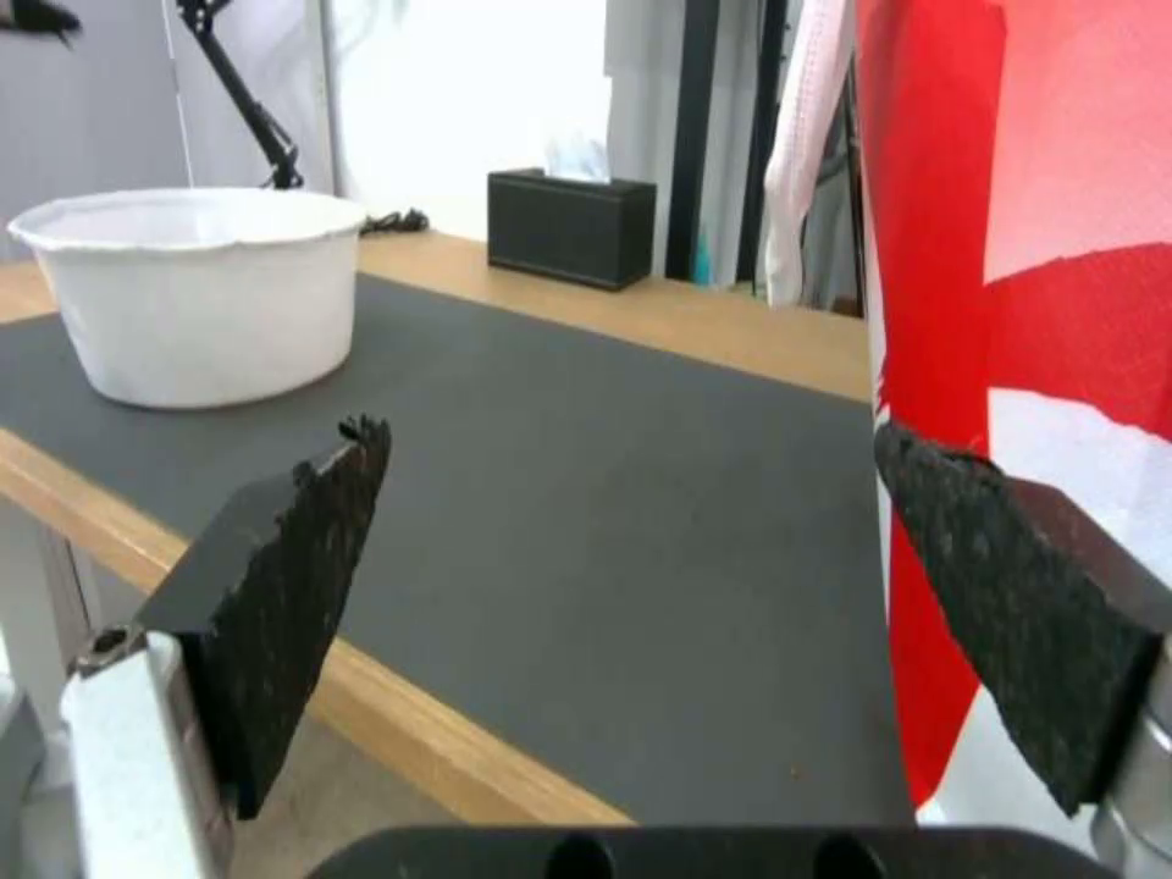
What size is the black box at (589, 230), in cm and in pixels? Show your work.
Actual size ≈ 22.5 cm
Endpoints: (488, 218), (653, 239)
Size in pixels = √((653 - 488)² + (239 - 218)²) = 166 px
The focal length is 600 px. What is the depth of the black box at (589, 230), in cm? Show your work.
Distance from the camera = focal length · actual size / size in pixels = 600 · 22.5 / 166 = 81.3 cm
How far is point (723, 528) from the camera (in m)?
0.35
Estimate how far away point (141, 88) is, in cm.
105.7
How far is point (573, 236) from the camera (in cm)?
76.0
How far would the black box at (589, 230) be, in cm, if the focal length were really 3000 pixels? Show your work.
Distance from the camera = focal length · actual size / size in pixels = 3000 · 22.5 / 166 = 406.6 cm
